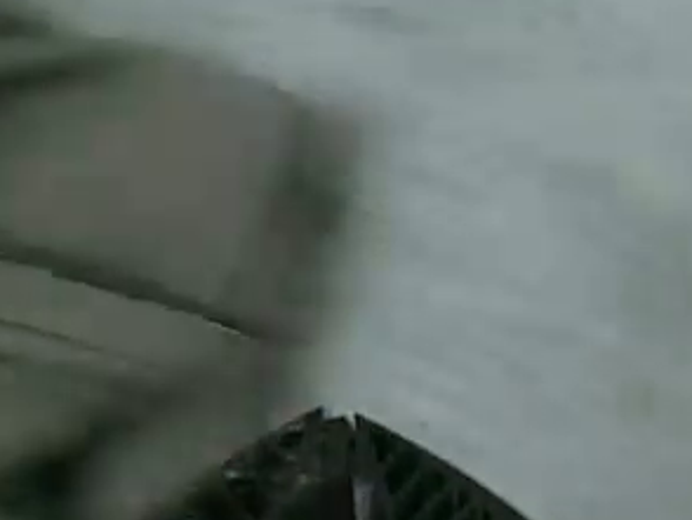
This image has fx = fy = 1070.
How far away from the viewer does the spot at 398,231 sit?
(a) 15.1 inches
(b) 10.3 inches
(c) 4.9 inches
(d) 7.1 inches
b
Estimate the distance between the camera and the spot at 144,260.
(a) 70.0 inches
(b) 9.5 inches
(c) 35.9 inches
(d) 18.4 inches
b
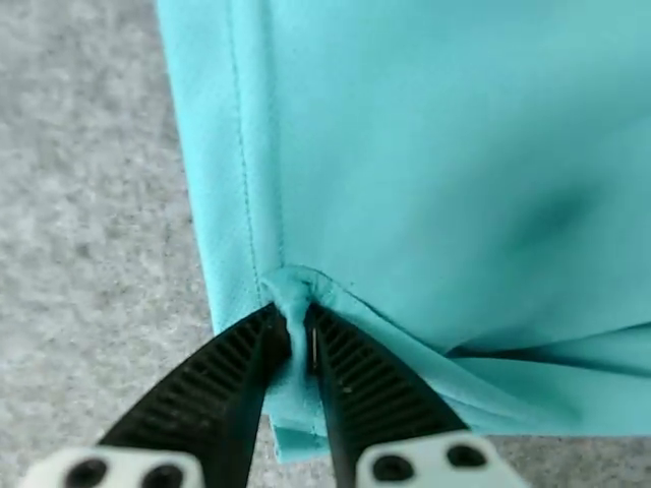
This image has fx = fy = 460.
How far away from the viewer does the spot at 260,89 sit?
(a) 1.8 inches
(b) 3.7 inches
b
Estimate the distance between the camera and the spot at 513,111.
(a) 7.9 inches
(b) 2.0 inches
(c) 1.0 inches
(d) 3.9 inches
d
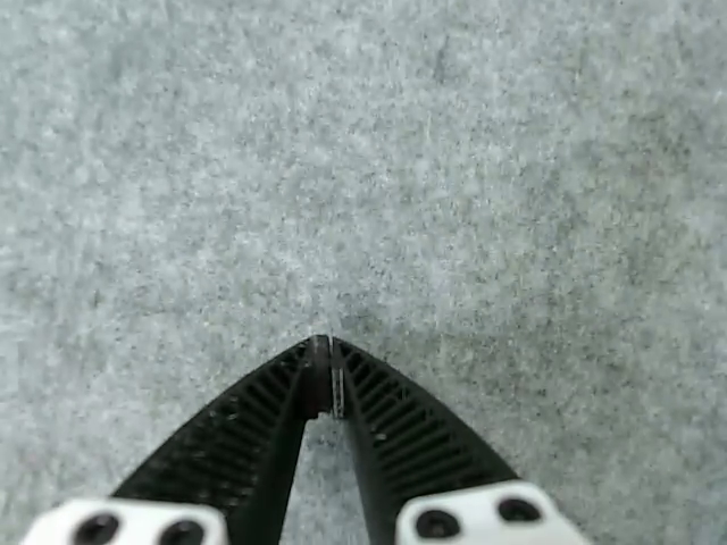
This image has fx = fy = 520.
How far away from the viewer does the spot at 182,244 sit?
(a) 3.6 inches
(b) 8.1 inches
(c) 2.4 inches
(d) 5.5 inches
d
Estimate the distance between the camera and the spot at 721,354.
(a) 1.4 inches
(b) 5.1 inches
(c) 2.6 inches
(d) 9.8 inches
b
